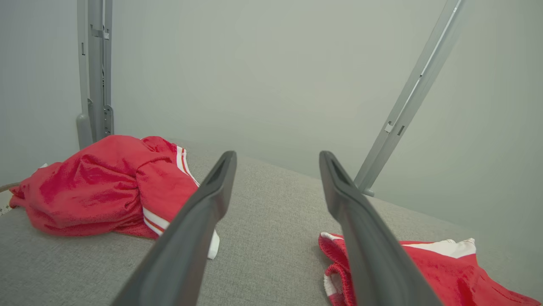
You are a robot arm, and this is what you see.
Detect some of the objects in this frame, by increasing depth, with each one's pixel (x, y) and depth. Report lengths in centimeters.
- red towel: [127, 185]; 22.3 cm
- red towel: [451, 268]; 25.5 cm

